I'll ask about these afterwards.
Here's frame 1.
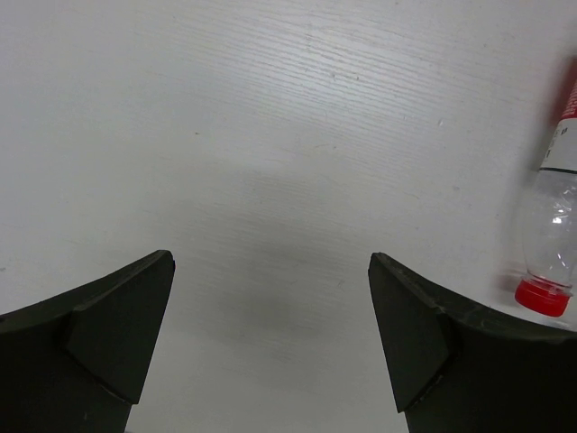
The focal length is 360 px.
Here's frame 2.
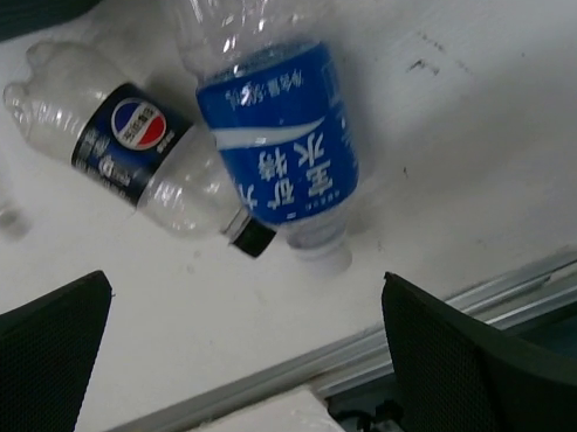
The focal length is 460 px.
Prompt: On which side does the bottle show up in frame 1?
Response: right

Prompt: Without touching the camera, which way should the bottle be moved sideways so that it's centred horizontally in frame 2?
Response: right

